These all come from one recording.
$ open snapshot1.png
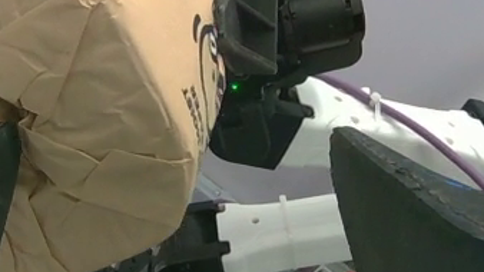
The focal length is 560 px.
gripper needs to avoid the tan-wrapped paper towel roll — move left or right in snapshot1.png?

Right.

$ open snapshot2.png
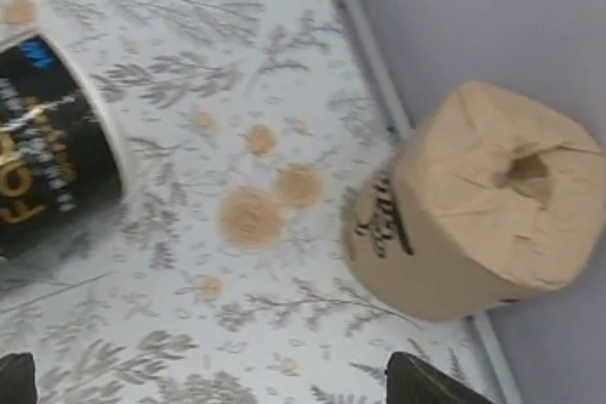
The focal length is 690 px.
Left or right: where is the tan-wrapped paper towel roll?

Right.

